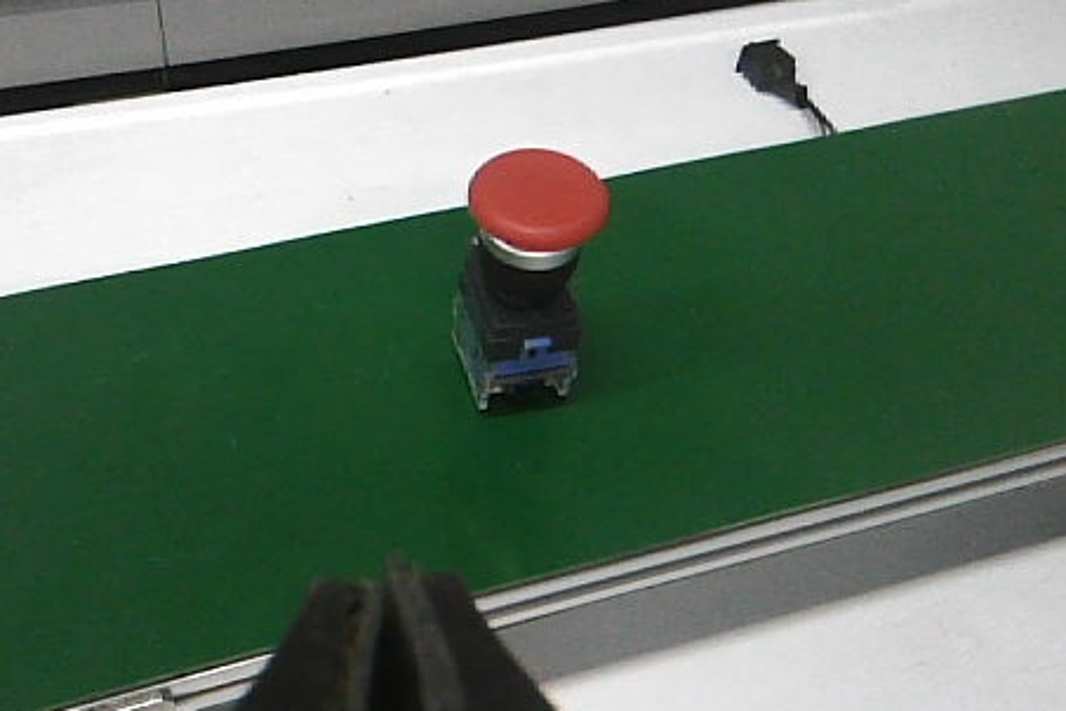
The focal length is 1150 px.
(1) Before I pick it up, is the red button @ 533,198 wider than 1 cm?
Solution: yes
